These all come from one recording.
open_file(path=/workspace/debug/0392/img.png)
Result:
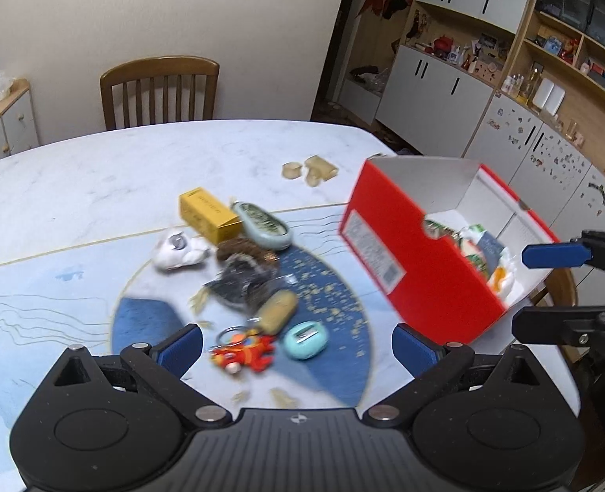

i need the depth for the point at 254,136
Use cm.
About 52.1 cm
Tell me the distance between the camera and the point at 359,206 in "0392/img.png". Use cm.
About 33.0 cm
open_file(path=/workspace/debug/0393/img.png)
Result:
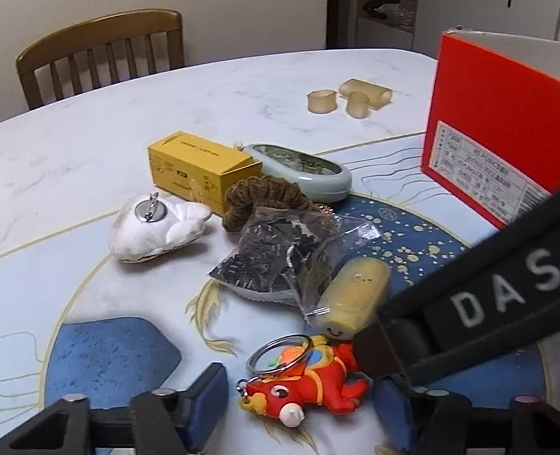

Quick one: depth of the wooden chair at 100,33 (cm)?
About 92.0 cm
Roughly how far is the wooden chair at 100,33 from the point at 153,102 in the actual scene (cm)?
About 71.0 cm
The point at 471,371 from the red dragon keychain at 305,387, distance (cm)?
About 8.1 cm
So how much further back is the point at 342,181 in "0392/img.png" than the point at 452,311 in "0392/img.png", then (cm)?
About 23.5 cm
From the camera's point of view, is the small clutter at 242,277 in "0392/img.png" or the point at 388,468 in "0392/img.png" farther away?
The small clutter at 242,277 in "0392/img.png"
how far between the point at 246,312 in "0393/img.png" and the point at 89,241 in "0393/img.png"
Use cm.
About 12.1 cm
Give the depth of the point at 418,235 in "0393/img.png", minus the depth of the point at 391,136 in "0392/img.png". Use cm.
-233.5 cm
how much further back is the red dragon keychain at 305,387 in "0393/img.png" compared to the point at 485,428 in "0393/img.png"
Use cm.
About 6.2 cm
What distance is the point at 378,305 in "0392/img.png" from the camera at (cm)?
About 31.0 cm
